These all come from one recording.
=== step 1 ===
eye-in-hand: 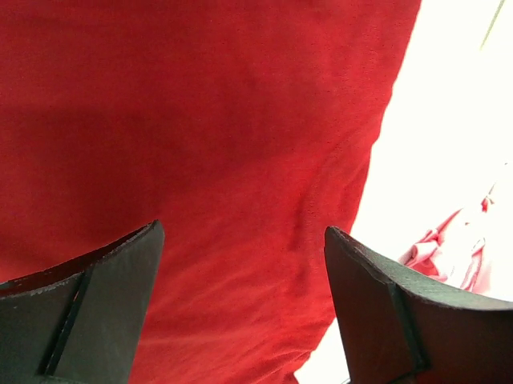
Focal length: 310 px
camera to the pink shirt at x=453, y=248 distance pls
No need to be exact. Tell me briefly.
It's 17 inches away.
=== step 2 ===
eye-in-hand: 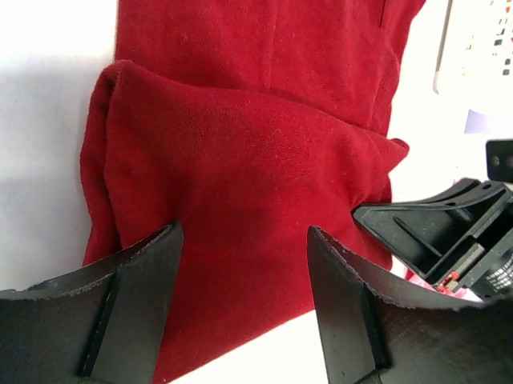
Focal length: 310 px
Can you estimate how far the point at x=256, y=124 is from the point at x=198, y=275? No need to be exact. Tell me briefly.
Best guess: 3 inches.
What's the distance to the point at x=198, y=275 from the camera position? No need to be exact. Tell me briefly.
It's 6 inches away.
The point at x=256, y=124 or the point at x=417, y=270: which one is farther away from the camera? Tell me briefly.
The point at x=417, y=270 is farther.
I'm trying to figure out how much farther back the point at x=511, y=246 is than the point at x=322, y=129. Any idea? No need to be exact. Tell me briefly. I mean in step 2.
Estimated 3 inches.
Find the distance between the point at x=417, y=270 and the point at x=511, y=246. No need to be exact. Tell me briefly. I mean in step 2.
3 inches
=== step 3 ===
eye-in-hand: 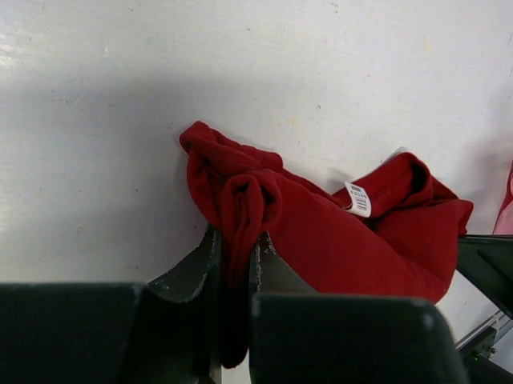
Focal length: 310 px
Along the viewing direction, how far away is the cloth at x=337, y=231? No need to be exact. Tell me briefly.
Maybe 7 inches.
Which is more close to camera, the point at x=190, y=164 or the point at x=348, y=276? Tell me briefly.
the point at x=190, y=164
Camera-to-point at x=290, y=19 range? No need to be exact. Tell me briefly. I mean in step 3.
The depth is 7 inches.
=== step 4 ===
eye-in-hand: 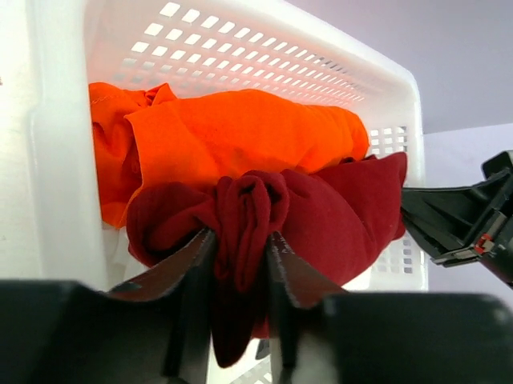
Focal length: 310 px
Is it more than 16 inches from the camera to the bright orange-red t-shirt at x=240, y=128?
no
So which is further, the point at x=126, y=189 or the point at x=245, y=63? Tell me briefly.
The point at x=245, y=63 is the more distant one.
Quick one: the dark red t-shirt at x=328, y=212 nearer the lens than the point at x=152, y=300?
no
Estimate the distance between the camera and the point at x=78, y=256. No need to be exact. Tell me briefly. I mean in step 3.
6 inches or so.
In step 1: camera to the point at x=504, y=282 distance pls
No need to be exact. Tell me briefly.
About 20 inches.
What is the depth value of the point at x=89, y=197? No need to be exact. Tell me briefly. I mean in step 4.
That's 4 inches.
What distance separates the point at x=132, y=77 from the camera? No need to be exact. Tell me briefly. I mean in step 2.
About 4 inches from the camera.
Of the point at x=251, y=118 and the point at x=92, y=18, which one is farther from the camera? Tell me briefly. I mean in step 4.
The point at x=251, y=118, it's more distant.
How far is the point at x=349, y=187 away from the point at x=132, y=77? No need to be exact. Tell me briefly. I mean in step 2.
Just about 7 inches.
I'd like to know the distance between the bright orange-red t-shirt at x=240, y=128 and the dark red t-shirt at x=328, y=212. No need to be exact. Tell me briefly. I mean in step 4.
approx 3 inches
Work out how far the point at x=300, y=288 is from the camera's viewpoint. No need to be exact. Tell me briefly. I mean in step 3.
The point at x=300, y=288 sits about 3 inches away.
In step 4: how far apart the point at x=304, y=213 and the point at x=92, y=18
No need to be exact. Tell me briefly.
I get 5 inches.
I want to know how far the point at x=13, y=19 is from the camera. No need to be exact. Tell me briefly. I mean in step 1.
4 inches from the camera.
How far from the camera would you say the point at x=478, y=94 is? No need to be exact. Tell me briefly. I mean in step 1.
12 inches.
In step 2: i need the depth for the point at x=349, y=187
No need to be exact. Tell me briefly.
Maybe 9 inches.
